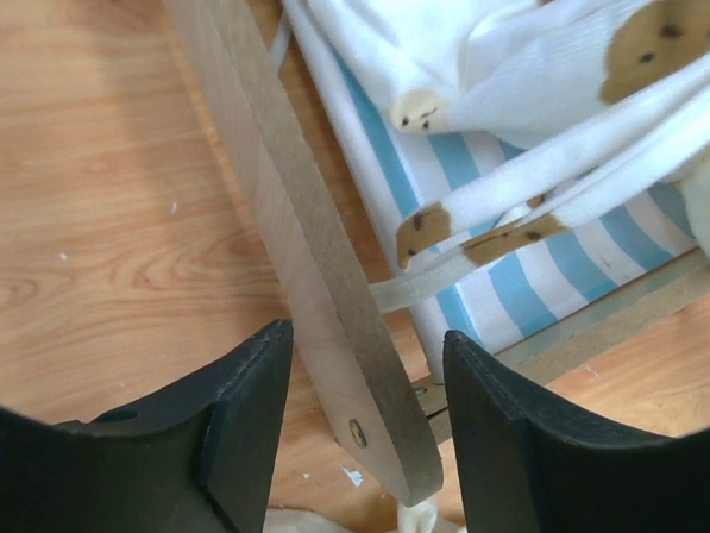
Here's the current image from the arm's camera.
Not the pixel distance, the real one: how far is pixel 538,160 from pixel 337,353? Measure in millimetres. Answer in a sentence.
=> The distance separating pixel 538,160 and pixel 337,353 is roughly 89 mm.
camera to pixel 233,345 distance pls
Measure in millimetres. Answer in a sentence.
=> As far as I can tell, pixel 233,345 is 271 mm from the camera.
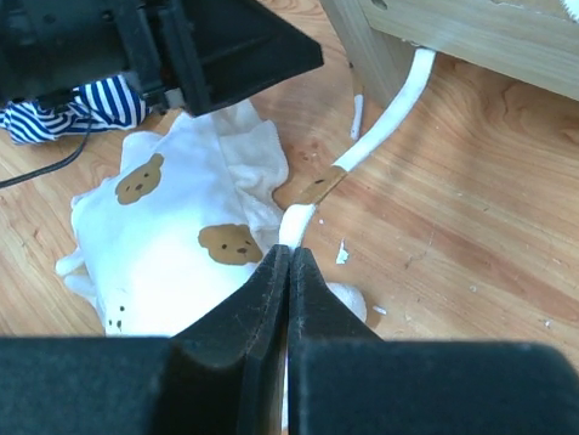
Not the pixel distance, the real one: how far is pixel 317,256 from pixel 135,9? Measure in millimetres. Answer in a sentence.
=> The distance separating pixel 317,256 and pixel 135,9 is roughly 176 mm.
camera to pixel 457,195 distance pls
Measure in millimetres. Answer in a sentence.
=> As far as I can tell, pixel 457,195 is 278 mm from the camera.
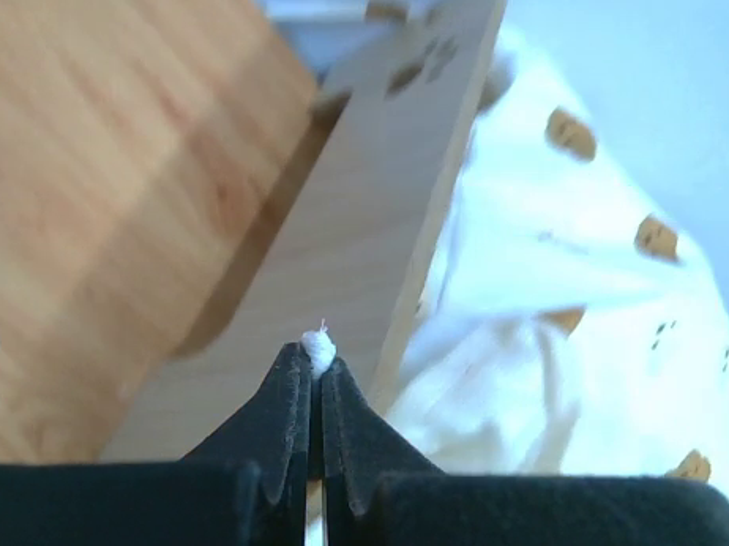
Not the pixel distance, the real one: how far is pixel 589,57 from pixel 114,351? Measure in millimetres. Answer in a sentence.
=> The distance separating pixel 589,57 and pixel 114,351 is roughly 387 mm.
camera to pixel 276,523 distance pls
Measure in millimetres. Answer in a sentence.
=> As far as I can tell, pixel 276,523 is 43 mm from the camera.
